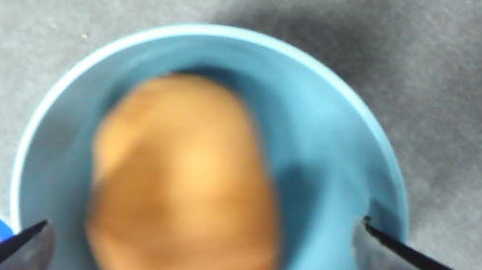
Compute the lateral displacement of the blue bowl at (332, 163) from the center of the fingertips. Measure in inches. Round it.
2 in to the right
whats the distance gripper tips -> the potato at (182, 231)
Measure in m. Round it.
Roughly 0.01 m
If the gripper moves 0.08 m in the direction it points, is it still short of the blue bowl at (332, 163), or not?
No
